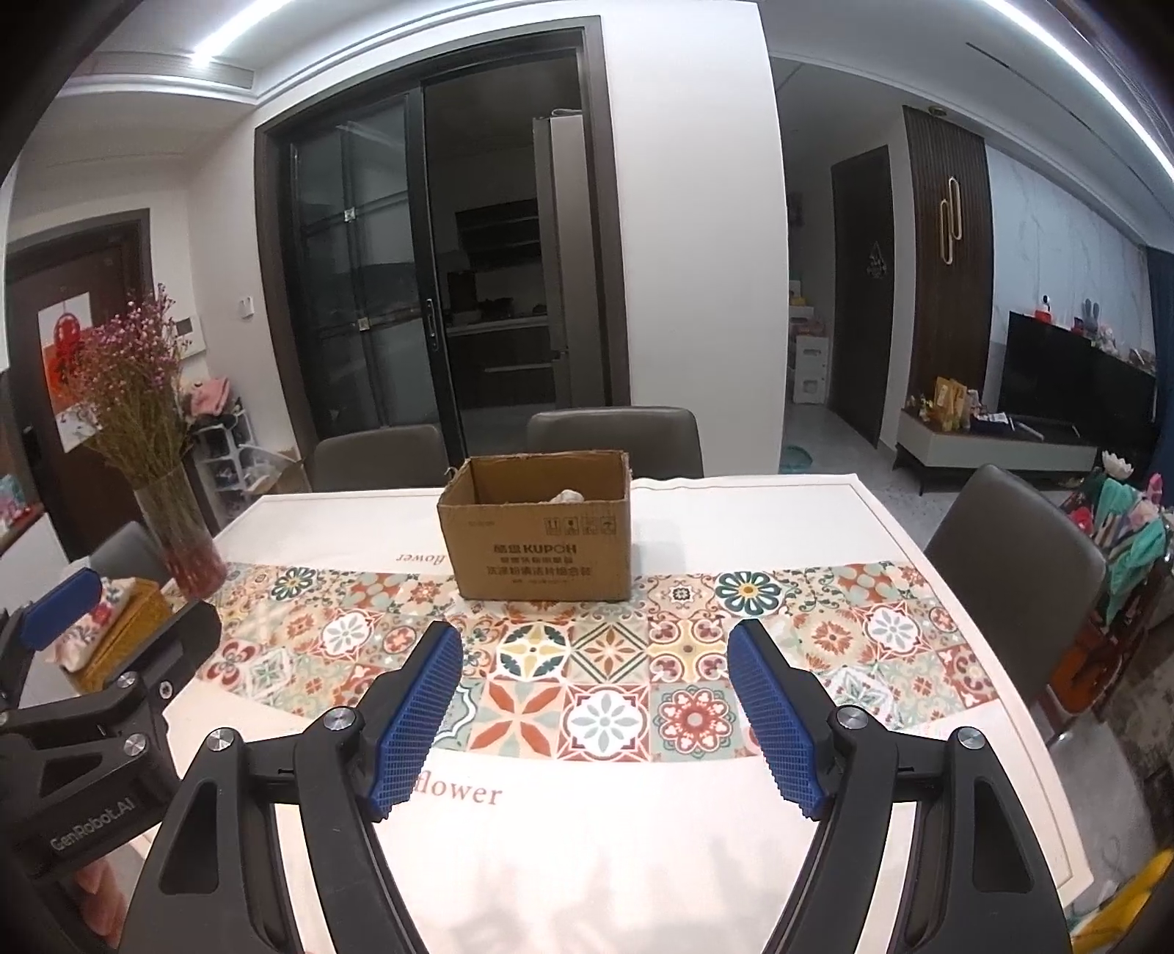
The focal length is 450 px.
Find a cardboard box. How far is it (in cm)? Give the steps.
Position in the image: (515, 544)
Edges: (442, 527), (630, 525)
Size in the image = √((630 − 442)² + (527 − 525)²) = 188 px
Actual size ≈ 22.9 cm
Distance = focal length × actual size ÷ size in the image = 450 × 22.9 ÷ 188 = 54.8 cm
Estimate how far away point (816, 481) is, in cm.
82.3
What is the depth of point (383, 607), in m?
0.590
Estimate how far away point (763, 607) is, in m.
0.542
